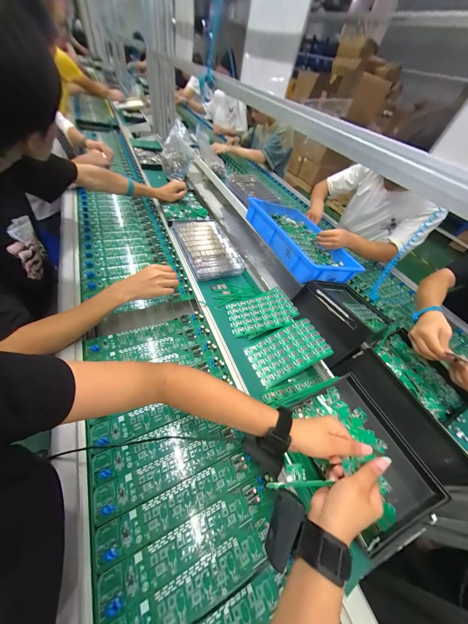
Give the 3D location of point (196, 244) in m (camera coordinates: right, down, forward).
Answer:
(-0.127, -0.230, 0.690)

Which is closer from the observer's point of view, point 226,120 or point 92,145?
point 92,145

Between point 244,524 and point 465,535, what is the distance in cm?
33.8

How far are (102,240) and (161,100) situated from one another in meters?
1.20

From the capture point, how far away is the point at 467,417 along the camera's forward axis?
1.643 ft

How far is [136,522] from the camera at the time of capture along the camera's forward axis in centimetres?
30.8

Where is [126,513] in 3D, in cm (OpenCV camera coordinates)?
(-16.6, 31.0, 31.2)

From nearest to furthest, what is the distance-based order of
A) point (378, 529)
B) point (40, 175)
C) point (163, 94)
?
point (378, 529), point (40, 175), point (163, 94)

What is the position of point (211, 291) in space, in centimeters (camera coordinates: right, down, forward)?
(-6.8, -6.4, 61.8)

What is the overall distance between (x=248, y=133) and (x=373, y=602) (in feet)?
8.00

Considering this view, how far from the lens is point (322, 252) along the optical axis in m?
0.82

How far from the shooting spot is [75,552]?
0.28 meters

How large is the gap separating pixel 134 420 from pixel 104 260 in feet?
1.64

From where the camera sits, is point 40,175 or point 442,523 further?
point 40,175

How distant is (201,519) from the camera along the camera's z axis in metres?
0.32

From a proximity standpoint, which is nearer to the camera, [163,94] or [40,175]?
[40,175]

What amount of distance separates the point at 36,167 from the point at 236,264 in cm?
61.0

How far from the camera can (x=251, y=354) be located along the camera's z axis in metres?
0.51

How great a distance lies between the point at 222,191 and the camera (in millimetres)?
1232

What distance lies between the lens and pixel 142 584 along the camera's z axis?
0.899ft

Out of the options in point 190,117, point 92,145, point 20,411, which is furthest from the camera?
point 190,117

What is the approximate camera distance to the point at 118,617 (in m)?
0.26

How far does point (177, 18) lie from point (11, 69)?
1339mm
